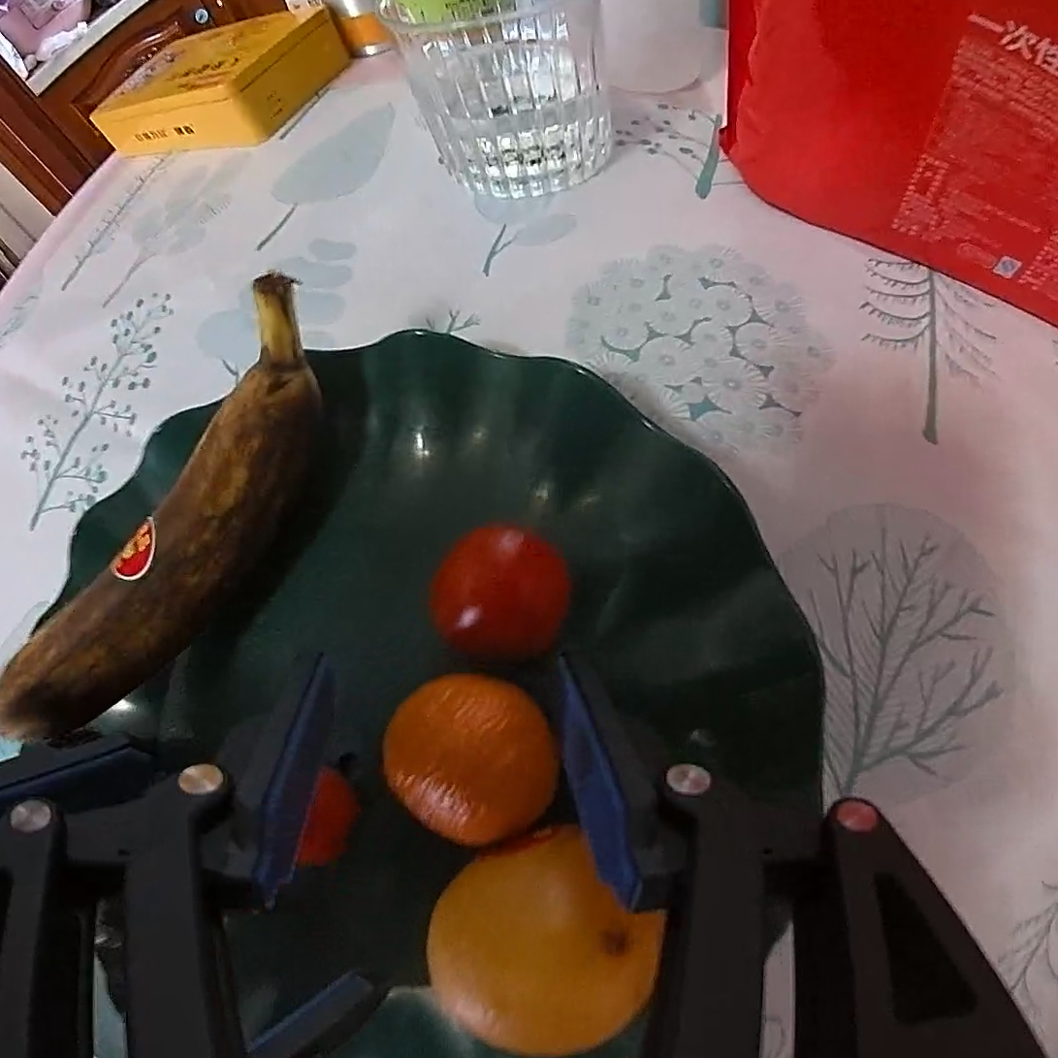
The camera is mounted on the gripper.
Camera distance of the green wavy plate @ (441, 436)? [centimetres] Maybe 16.4 centimetres.
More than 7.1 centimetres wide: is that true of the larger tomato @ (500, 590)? No
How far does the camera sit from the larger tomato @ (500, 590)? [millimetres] 131 millimetres.
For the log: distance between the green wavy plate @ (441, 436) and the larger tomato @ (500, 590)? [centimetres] 5.3 centimetres or so.
